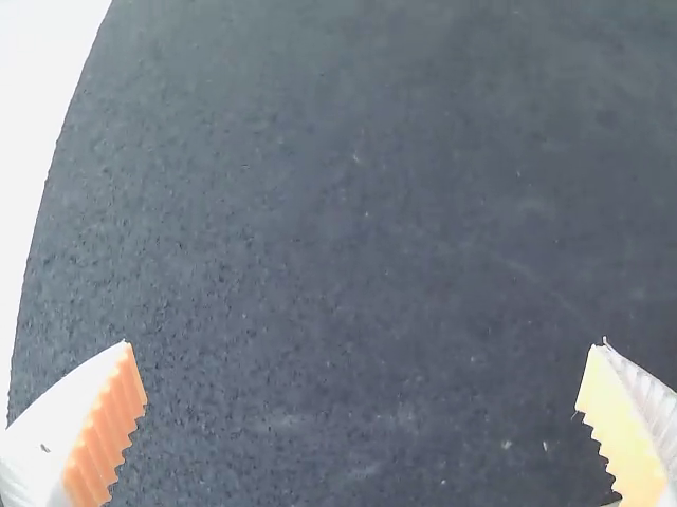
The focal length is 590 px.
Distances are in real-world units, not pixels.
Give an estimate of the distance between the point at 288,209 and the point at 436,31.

18.5 cm

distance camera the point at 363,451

26.7 cm

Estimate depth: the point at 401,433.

27.0 cm

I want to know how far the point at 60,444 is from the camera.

8.8 cm

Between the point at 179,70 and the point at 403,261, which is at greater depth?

the point at 179,70

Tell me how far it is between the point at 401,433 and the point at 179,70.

30.3 cm

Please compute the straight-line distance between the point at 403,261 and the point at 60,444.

24.1 cm

